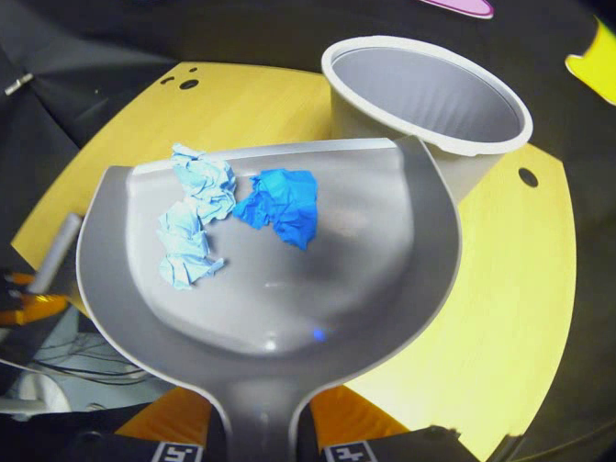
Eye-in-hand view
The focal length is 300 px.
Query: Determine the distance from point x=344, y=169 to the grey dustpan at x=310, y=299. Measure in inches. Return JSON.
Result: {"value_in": 3.4}
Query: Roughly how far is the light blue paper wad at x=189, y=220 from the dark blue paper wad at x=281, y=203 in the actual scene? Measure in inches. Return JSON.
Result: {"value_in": 2.1}
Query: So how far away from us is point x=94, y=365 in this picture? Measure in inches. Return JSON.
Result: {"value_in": 34.8}
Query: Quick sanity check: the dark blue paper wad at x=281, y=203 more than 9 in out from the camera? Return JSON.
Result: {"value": false}
